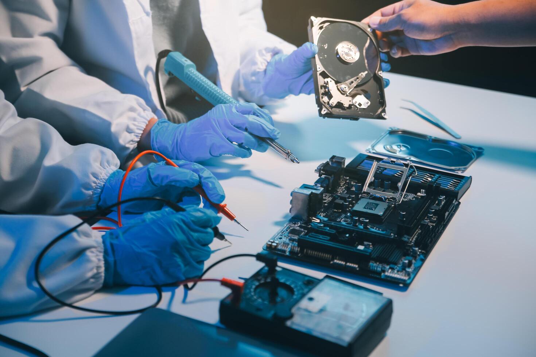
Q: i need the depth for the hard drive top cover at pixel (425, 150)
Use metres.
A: 1.053 m.
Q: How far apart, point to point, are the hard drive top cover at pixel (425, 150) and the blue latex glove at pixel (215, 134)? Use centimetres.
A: 30.1 cm.
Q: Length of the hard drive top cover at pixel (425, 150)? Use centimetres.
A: 14.4 cm.
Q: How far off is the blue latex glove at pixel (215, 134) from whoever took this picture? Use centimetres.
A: 94.9 cm.
